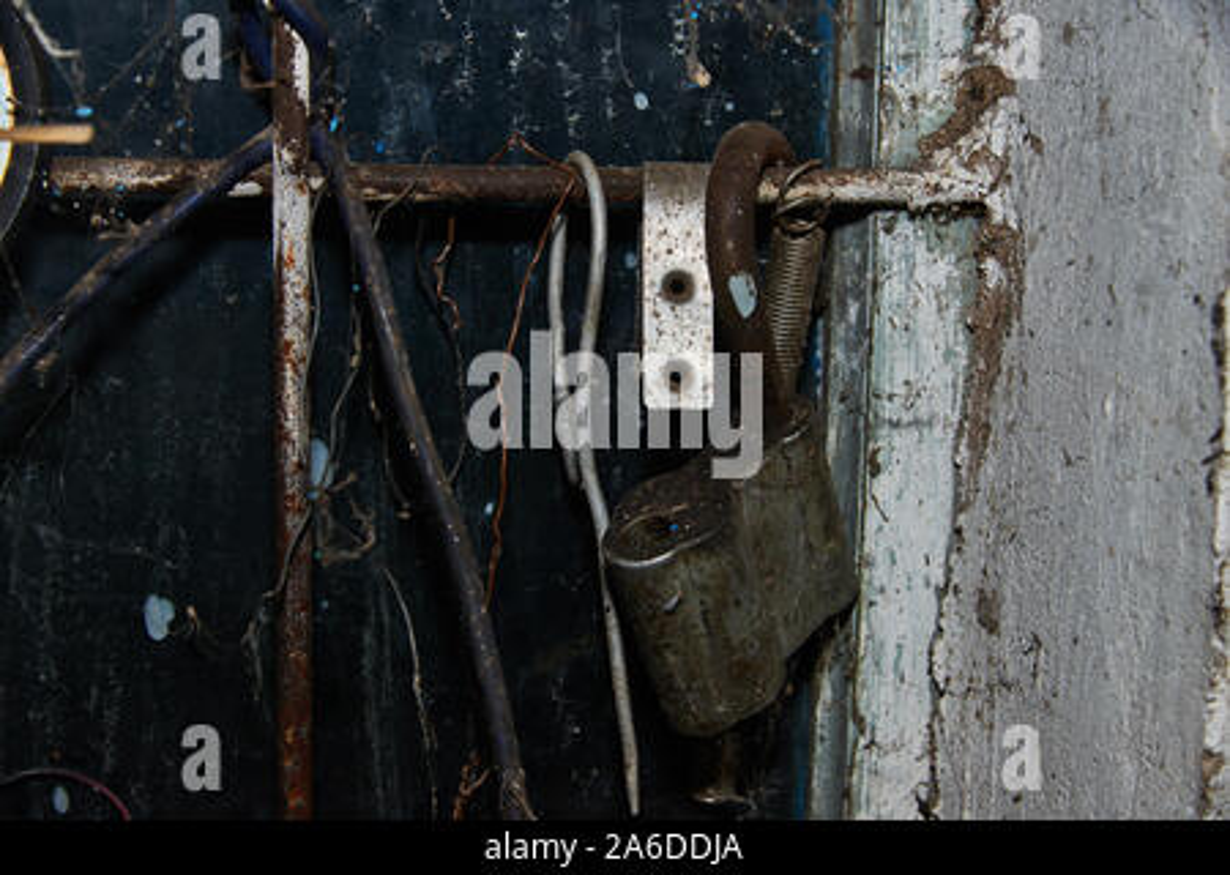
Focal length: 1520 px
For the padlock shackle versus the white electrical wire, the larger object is the white electrical wire.
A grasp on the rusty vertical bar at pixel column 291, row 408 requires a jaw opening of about 0.3 in.
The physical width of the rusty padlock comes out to 1.7 in.
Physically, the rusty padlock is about 5.0 in in length.
